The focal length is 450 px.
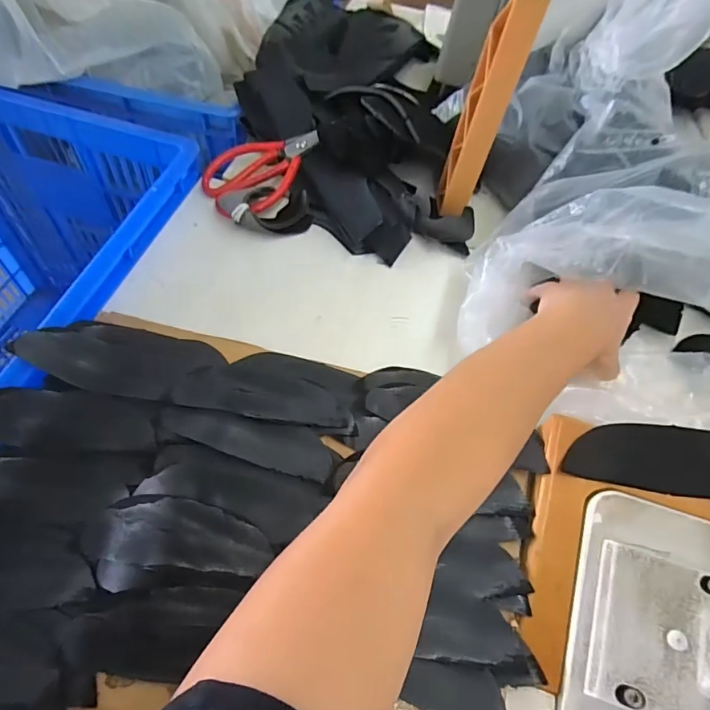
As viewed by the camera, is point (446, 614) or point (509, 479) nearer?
point (446, 614)

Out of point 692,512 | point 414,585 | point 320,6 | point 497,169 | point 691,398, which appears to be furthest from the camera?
point 320,6

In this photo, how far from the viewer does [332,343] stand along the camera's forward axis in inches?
16.75

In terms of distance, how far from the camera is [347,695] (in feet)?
0.521

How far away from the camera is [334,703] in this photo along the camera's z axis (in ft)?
0.507

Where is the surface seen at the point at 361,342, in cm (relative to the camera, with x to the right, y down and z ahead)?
(0.2, -0.8, 43.5)

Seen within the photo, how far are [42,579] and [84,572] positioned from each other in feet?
0.092

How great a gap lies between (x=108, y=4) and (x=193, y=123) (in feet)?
0.643

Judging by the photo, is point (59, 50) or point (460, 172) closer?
point (460, 172)

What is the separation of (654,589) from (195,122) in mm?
676

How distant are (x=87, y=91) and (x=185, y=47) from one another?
0.140 metres

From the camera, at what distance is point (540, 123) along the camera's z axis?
0.521 meters

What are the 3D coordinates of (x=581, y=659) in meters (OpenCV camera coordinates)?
(0.147, 0.202, 0.296)

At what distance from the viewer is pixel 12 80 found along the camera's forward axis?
1.830 feet

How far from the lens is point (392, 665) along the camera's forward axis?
0.575ft

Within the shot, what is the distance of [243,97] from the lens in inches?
22.24

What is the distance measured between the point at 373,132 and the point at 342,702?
0.507m

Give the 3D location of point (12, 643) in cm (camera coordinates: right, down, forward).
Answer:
(-22.1, 18.6, 24.8)

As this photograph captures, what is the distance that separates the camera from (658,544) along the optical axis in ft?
1.102

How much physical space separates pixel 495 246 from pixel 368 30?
492mm

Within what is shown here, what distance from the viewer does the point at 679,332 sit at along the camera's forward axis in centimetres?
47.1

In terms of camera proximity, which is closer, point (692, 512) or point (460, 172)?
point (692, 512)

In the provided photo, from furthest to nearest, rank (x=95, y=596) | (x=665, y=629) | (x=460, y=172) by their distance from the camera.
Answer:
(x=460, y=172) > (x=665, y=629) > (x=95, y=596)
